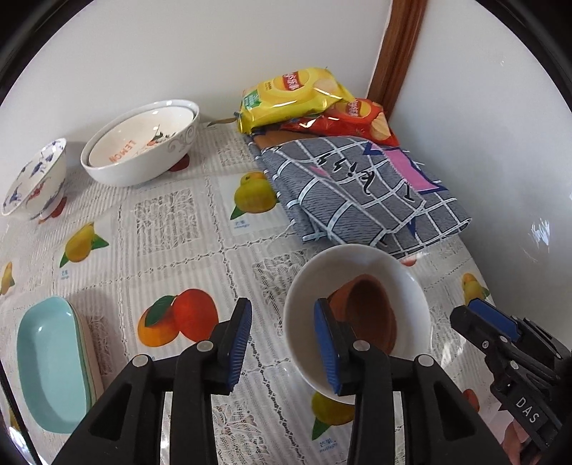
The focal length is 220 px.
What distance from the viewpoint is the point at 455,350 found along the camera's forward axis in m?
0.184

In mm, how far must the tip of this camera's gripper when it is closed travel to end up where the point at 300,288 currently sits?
27

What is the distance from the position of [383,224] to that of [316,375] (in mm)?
171

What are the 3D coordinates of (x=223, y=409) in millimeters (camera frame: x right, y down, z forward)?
(-50, 134, 144)

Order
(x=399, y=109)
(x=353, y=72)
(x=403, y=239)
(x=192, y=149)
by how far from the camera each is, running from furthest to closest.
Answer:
(x=399, y=109), (x=353, y=72), (x=192, y=149), (x=403, y=239)

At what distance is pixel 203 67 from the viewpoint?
0.276 metres

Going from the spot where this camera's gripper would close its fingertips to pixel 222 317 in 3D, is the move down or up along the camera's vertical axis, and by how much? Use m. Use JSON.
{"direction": "down", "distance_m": 0.027}

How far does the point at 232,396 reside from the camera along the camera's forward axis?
151mm

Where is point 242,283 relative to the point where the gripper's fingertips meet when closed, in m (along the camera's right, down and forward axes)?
(-0.038, -0.002, 0.075)

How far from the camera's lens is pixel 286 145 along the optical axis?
25.5 cm

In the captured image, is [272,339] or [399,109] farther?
[399,109]

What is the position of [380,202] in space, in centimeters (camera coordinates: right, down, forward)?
(12.0, -5.6, 24.6)

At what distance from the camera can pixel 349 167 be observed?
0.258 meters

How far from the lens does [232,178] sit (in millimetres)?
270

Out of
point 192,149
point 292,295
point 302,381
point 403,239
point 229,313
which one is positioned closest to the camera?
point 292,295

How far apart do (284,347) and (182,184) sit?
229 millimetres

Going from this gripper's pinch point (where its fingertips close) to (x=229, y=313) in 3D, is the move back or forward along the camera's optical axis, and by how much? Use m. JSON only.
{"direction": "forward", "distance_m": 0.059}

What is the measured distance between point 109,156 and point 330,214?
352 millimetres

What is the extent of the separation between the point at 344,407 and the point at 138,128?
1.593ft

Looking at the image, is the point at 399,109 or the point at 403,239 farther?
the point at 399,109

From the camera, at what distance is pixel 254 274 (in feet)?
0.695

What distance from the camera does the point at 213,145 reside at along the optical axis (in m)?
0.317

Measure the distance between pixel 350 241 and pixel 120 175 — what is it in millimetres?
273

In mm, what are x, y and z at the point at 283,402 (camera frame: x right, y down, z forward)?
(1, 129, 154)

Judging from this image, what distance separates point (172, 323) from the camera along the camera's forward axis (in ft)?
0.577

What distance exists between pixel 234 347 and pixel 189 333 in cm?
12.2
